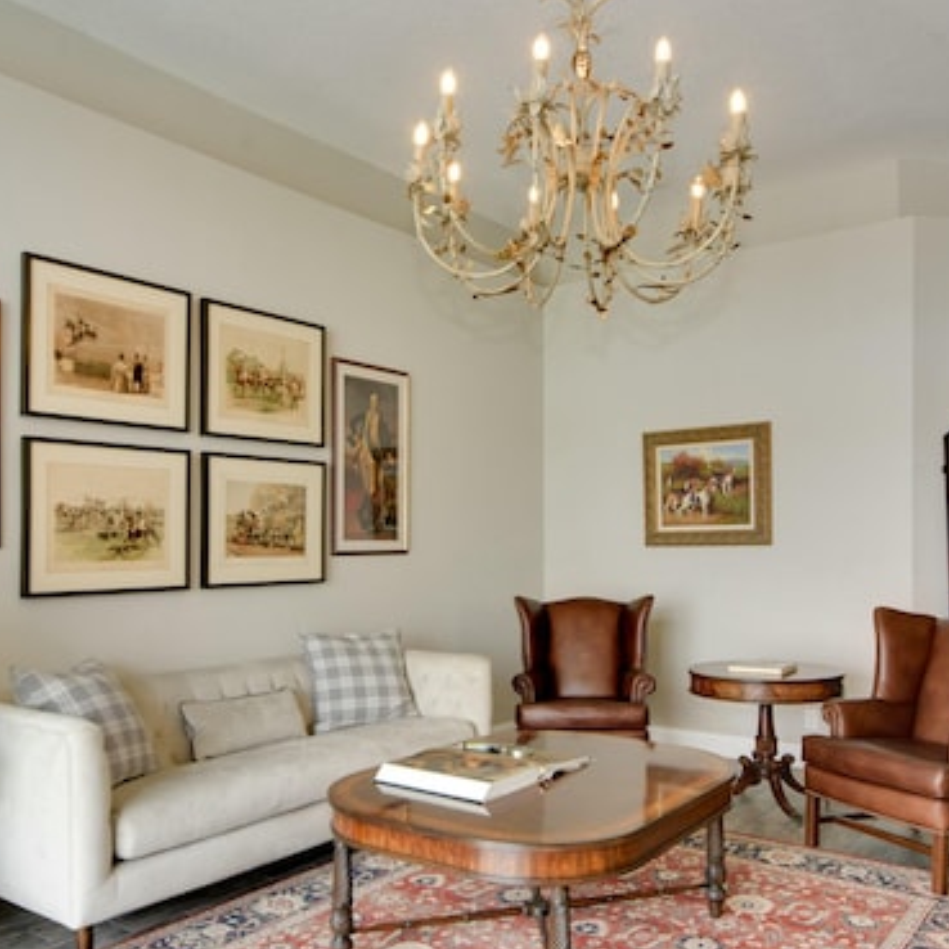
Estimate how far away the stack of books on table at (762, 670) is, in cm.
457.4
